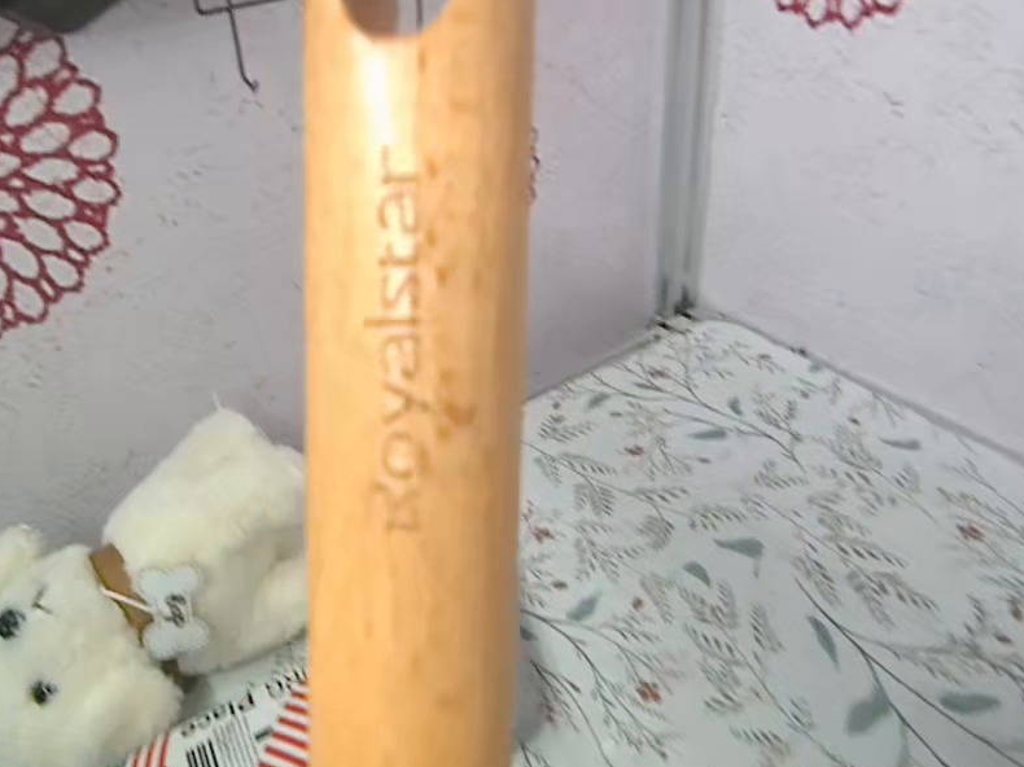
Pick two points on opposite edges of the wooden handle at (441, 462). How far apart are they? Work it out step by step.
Physical span ≈ 1.8 cm
Endpoints: (309, 462), (517, 462)
Span in pixels = 517 - 309 = 208 px
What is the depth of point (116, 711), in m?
0.472
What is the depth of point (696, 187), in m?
0.835
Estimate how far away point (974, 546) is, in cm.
56.5
